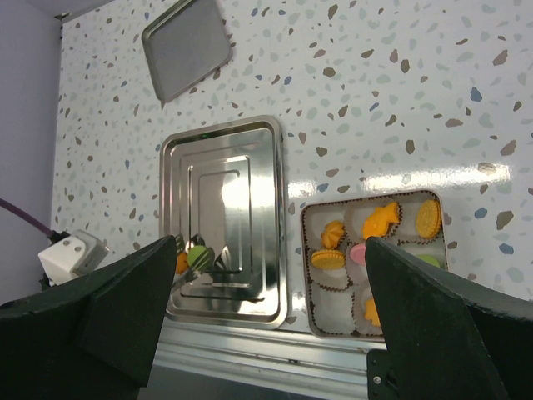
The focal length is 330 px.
How far is the square tin located at (x=304, y=251) laterally from where the fingertips are in cm? Roughly is fine.
right: 5
Measured only along the gripper's pointing direction, how far away from the fingertips is the square tin located at (x=304, y=251) in cm? Roughly is fine. Digits only.
16
